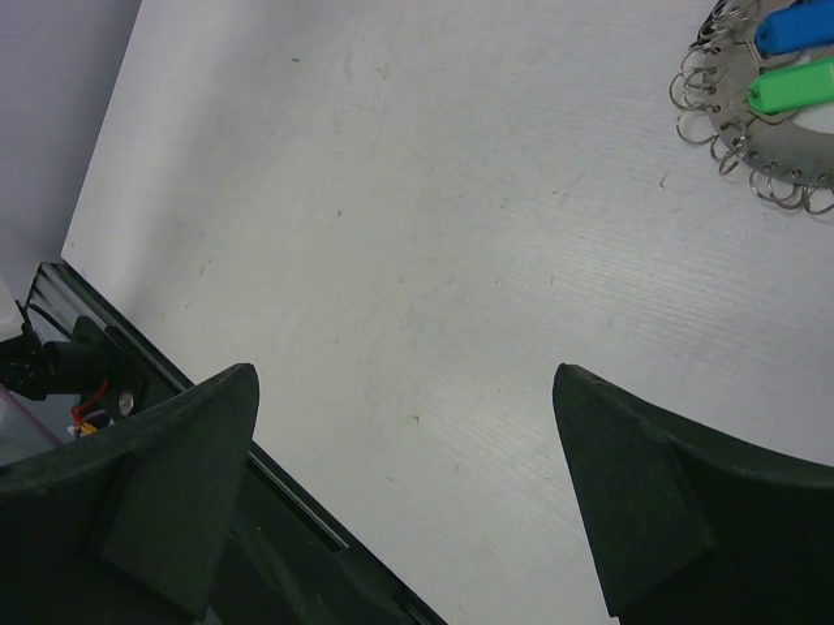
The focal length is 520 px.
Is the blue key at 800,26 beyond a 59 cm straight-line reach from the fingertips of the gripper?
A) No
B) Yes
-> A) No
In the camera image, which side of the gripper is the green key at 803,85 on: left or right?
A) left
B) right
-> B) right
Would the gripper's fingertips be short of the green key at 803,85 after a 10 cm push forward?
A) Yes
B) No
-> A) Yes
